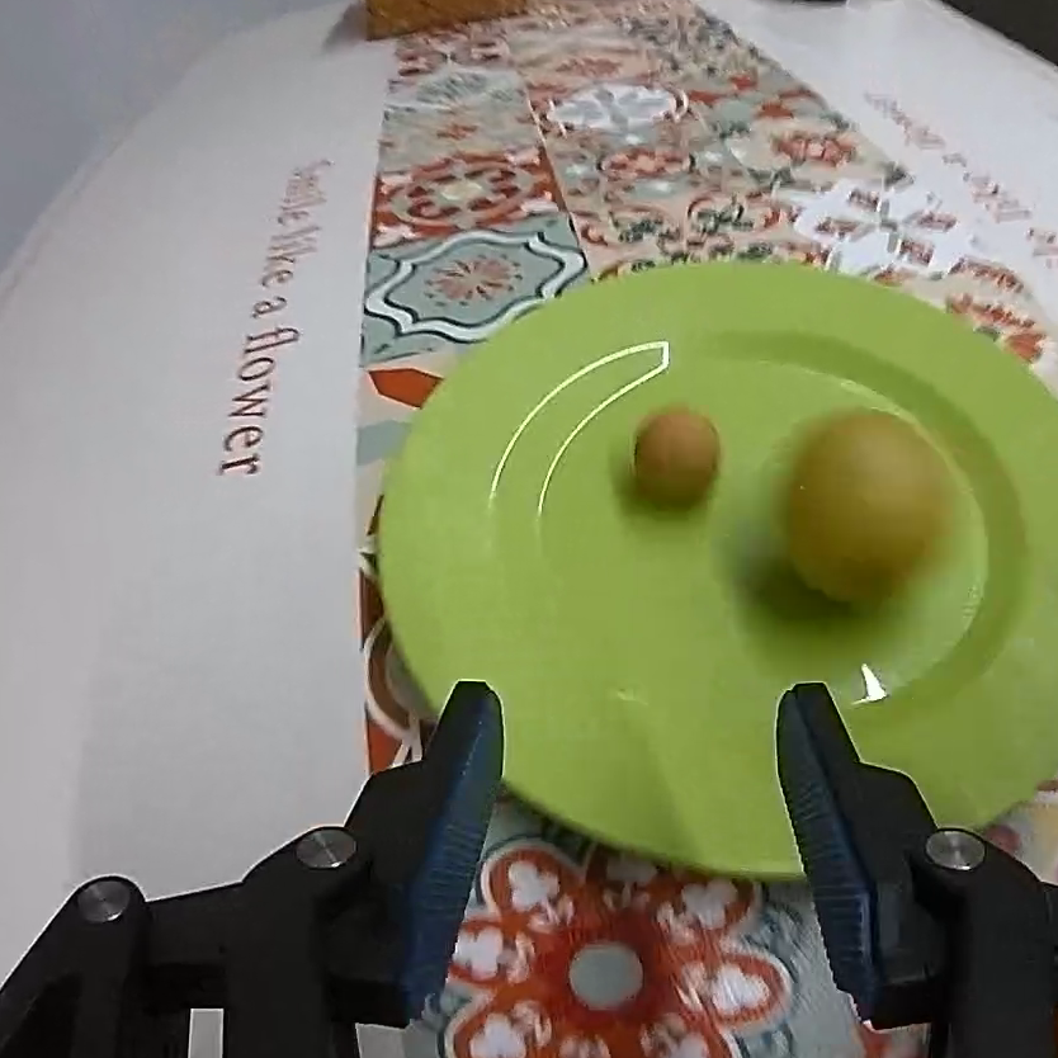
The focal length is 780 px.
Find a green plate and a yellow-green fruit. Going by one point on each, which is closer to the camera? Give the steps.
Green plate: at (637, 642), depth ≈ 20.2 cm
Yellow-green fruit: at (870, 487), depth ≈ 17.9 cm
Comparison: 17.9 < 20.2
Closer to the camera: yellow-green fruit
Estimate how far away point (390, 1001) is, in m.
0.065
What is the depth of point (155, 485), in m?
0.253
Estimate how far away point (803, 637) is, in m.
0.202
